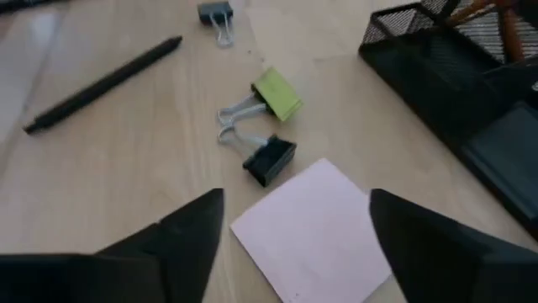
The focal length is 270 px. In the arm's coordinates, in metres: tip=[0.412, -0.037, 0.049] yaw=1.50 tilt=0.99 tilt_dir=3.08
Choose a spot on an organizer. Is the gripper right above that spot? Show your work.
Organizer: pixel (471, 101)
Going straight down, the gripper lands at: (288, 245)
Error right in the picture ≈ 0.140 m
Error up in the picture ≈ 0.103 m
Picture right, in the arm's axes = (cos(yaw), sin(yaw)) = (cos(1.50), sin(1.50)) = (0.071, 0.997)
Picture up, in the arm's axes = (-sin(yaw), cos(yaw)) = (-0.997, 0.071)
Move = error right · picture right + error up · picture up = 0.140 · (0.071, 0.997) + 0.103 · (-0.997, 0.071) = (-0.093, 0.147) m
New position = tip + move = (0.412, -0.037) + (-0.093, 0.147) = (0.319, 0.110) m
Distance to move = √((-0.093)² + 0.147²) = 0.174 m
Lined up (within 0.02 m)? 0.174 ≥ 0.02, so no
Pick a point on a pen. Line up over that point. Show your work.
Pen: pixel (102, 83)
Going straight down, the gripper lands at: (288, 245)
Error right in the picture ≈ -0.146 m
Error up in the picture ≈ 0.121 m
Picture right, in the arm's axes = (cos(yaw), sin(yaw)) = (cos(1.50), sin(1.50)) = (0.071, 0.997)
Picture up, in the arm's axes = (-sin(yaw), cos(yaw)) = (-0.997, 0.071)
Move = error right · picture right + error up · picture up = -0.146 · (0.071, 0.997) + 0.121 · (-0.997, 0.071) = (-0.131, -0.137) m
New position = tip + move = (0.412, -0.037) + (-0.131, -0.137) = (0.281, -0.174) m
Distance to move = √((-0.131)² + (-0.137)²) = 0.190 m
Lined up already (within 0.02 m)? 0.190 ≥ 0.02, so no
